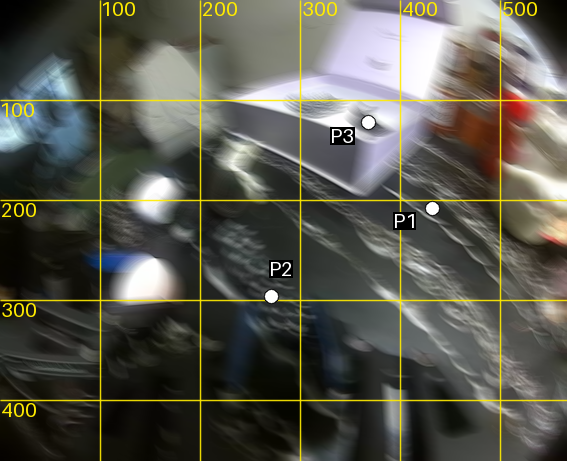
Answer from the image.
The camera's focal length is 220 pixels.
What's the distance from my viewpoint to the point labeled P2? The point labeled P2 has a depth from the camera of 13.0 centimetres.
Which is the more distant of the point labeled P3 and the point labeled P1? Checking the point labeled P3 against the point labeled P1, the farther from the camera turns out to be the point labeled P3.
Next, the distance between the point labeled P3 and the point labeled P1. Measured in 3D, the distance from the point labeled P3 to the point labeled P1 is 15.6 centimetres.
